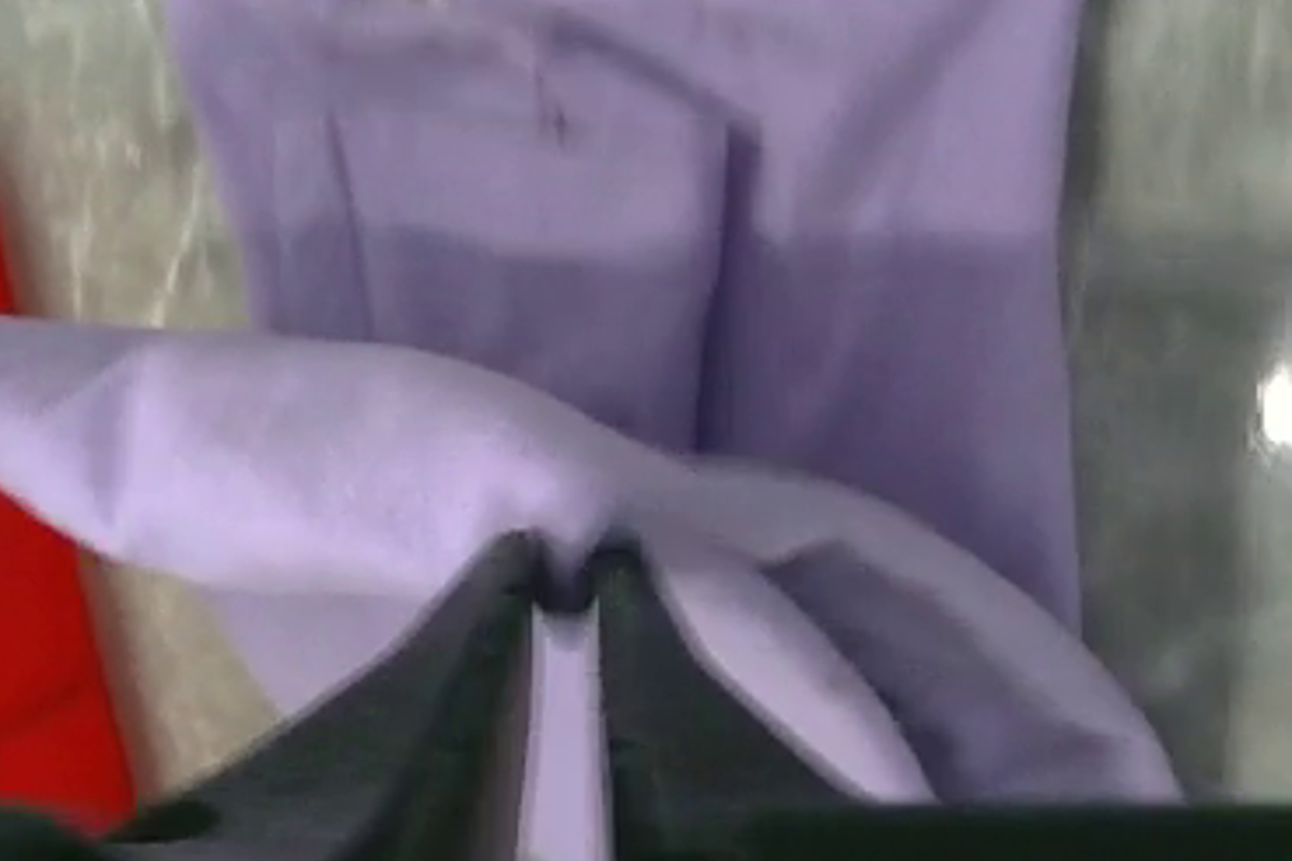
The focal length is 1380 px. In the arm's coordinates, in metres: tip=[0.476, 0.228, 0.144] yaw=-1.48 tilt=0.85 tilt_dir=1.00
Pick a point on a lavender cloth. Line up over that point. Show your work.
Lavender cloth: at (285, 470)
Spot straight below the gripper: (1067, 295)
Error right in the image: about -0.085 m
Error up in the image: about -0.024 m
Image right, in the arm's axes = (cos(yaw), sin(yaw)) = (cos(-1.48), sin(-1.48)) = (0.091, -0.996)
Image up, in the arm's axes = (-sin(yaw), cos(yaw)) = (0.996, 0.091)
Move = error right * image right + error up * image up = -0.085 * (0.091, -0.996) + (-0.024) * (0.996, 0.091) = (-0.032, 0.082) m
New position = tip + move = (0.476, 0.228) + (-0.032, 0.082) = (0.444, 0.310) m
Distance to move = sqrt((-0.032)^2 + 0.082^2) = 0.088 m
Lined up already (within 0.02 m)? 0.088 >= 0.02, so no
